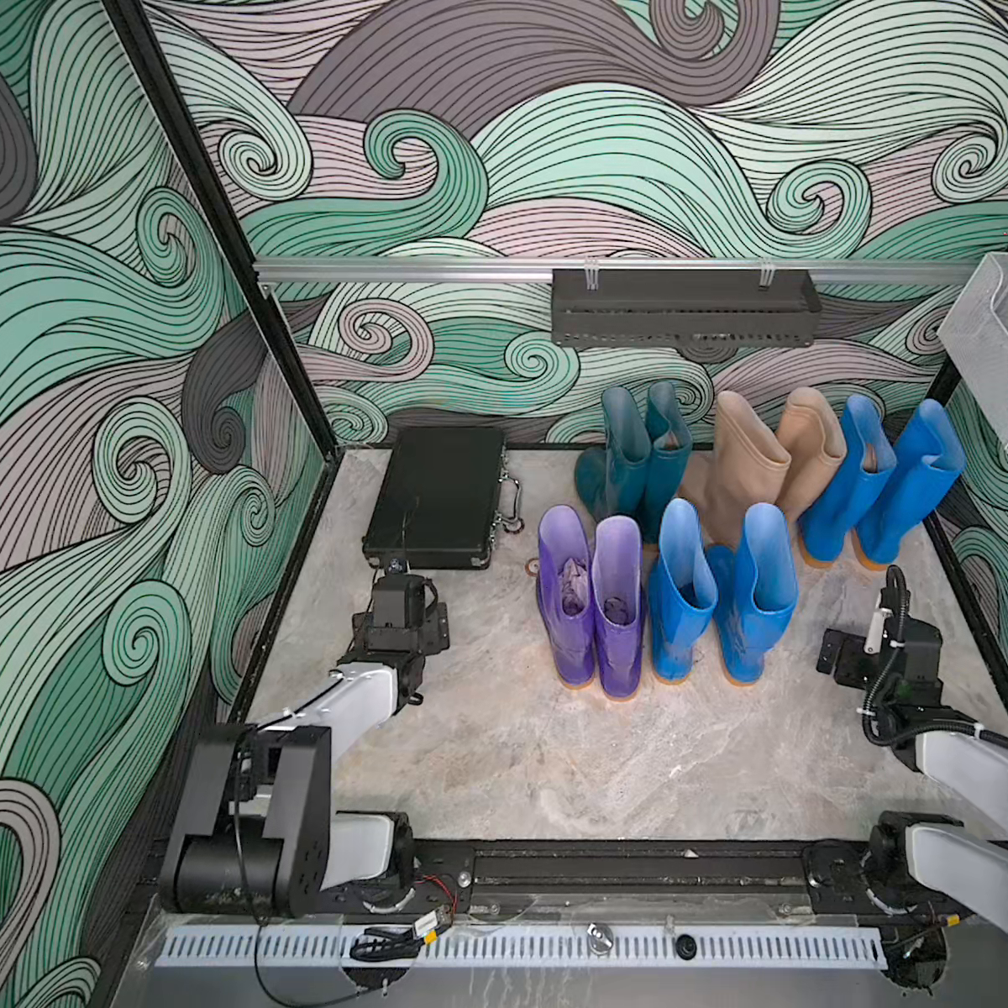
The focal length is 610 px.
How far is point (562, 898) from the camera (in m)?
0.740
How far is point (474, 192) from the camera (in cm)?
90.0
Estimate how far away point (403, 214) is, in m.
0.931
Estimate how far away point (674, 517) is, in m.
0.815
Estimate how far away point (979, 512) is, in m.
1.066
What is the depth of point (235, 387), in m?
0.965
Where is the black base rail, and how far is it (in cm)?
(448, 873), 75.0 cm
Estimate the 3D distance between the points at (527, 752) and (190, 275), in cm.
82.2
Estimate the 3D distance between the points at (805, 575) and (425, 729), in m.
0.657
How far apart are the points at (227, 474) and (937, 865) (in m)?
1.048
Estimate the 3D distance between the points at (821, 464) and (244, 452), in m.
0.900
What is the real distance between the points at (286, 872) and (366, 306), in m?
0.874
